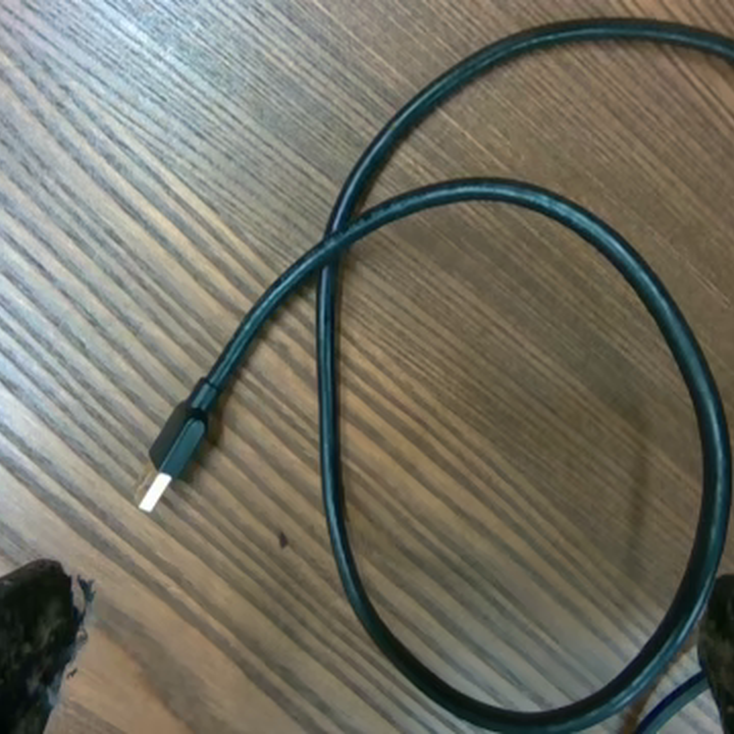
Q: gripper pushed 6 centimeters where it points... still short of the small plug near (x=184, y=431)? (yes/no)
A: yes
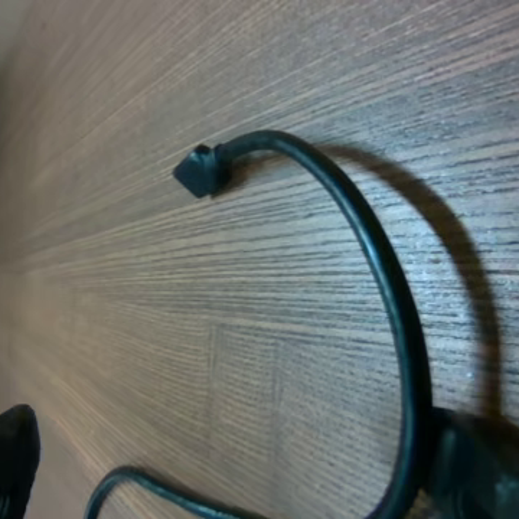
Q: gripper pushed 20 centimeters where it points... still short of the small plug near (x=203, y=175)? (yes/no)
A: no
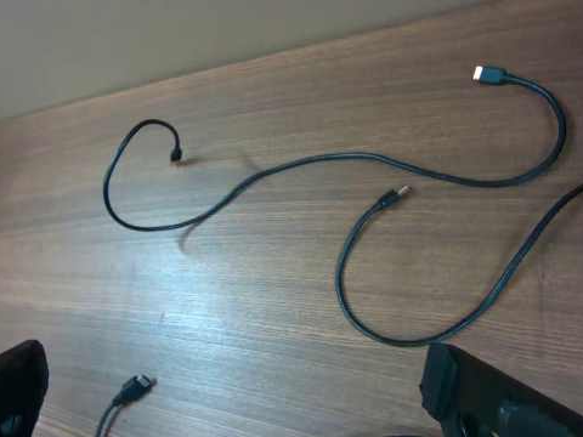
Q: gripper pushed 70 centimeters where it points... still short of the small plug near (x=491, y=74)? (yes/no)
A: no
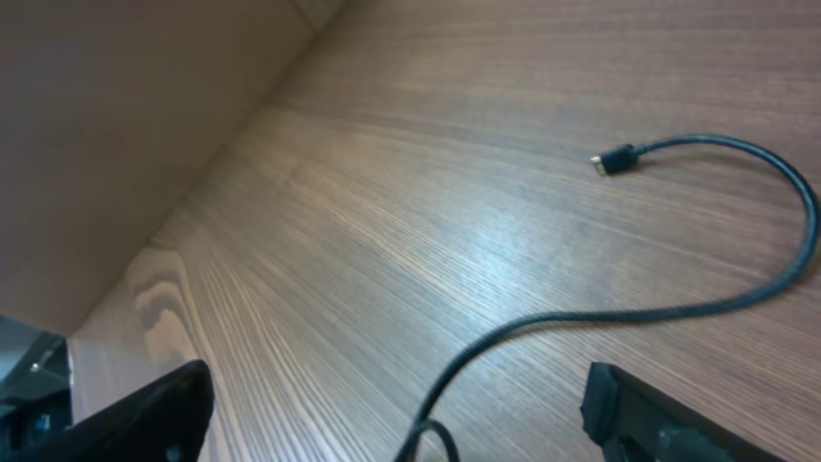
Q: gripper pushed 49 centimeters where it points... still short of the small plug near (x=620, y=158)? (yes/no)
A: no
